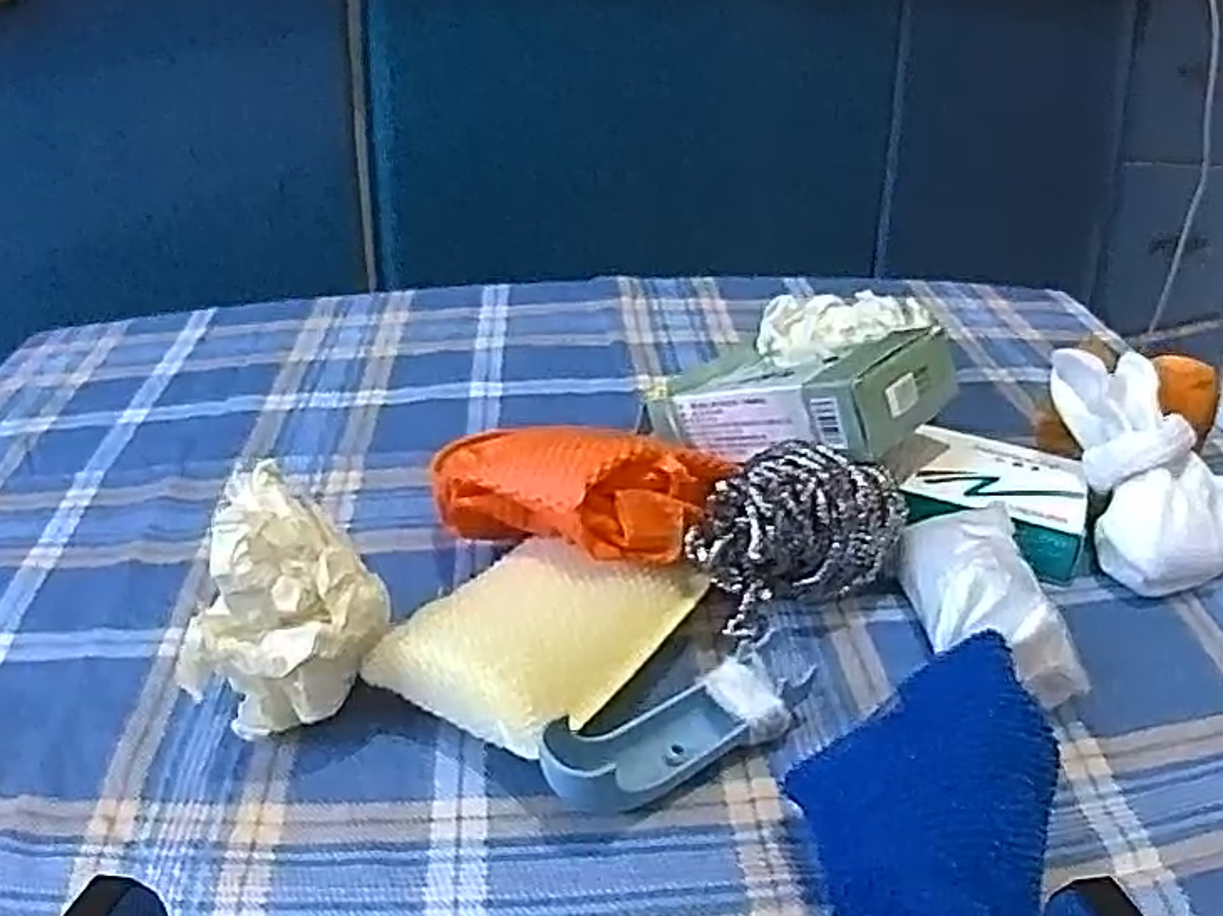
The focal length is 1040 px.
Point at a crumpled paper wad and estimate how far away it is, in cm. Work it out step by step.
Location: (282, 600)
Opposite edges: (226, 694), (331, 518)
Apparent span = √((331 − 226)² + (694 − 518)²) = 205 px
Physical span ≈ 4.8 cm
Distance from the camera = focal length × physical span / apparent span = 1040 × 4.8 / 205 = 24.4 cm
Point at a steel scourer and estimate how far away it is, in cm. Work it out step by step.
Location: (793, 524)
Opposite edges: (753, 455), (829, 602)
Apparent span = √((829 − 753)² + (602 − 455)²) = 165 px
Physical span ≈ 4.4 cm
Distance from the camera = focal length × physical span / apparent span = 1040 × 4.4 / 165 = 27.7 cm
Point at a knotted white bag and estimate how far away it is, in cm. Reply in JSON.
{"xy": [1158, 491], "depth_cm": 28.6}
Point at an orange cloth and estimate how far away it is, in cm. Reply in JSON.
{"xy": [572, 486], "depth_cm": 26.2}
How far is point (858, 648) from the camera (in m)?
0.277
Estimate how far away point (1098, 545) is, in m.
0.296
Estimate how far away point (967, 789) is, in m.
0.191
